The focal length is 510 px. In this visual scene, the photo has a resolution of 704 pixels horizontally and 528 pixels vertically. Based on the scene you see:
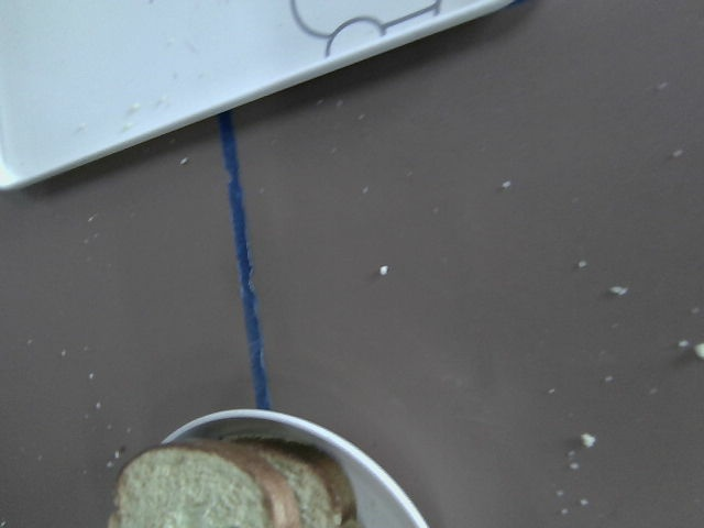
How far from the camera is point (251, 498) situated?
0.231 meters

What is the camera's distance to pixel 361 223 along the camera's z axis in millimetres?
255

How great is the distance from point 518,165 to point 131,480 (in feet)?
0.797

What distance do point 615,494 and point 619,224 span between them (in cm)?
11.5

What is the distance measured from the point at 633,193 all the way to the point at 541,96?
0.184 feet

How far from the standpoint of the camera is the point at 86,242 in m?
0.330

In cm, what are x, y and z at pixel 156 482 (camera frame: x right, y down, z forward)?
(-9.7, 10.8, 25.0)

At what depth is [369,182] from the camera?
0.253 meters

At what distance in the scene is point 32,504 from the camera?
36.2 cm

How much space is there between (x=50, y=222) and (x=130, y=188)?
75 millimetres

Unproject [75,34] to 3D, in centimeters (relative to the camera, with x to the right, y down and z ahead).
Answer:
(-17.8, -14.6, 32.4)

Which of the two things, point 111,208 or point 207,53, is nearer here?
point 207,53

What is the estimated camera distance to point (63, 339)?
34.2 cm

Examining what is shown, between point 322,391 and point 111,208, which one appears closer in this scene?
point 322,391

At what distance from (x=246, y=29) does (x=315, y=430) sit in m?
0.211

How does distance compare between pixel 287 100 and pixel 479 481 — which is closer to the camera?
pixel 479 481

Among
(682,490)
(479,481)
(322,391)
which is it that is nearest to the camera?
(682,490)

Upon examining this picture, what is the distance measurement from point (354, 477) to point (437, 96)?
0.617ft

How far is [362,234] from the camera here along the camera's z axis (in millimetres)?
255

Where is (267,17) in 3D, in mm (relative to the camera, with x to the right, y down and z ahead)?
(-45, -129, 268)

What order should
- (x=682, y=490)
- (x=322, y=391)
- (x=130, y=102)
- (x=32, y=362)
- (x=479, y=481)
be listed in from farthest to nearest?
(x=32, y=362), (x=130, y=102), (x=322, y=391), (x=479, y=481), (x=682, y=490)

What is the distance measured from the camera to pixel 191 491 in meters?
0.242

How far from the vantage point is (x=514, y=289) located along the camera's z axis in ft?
0.750
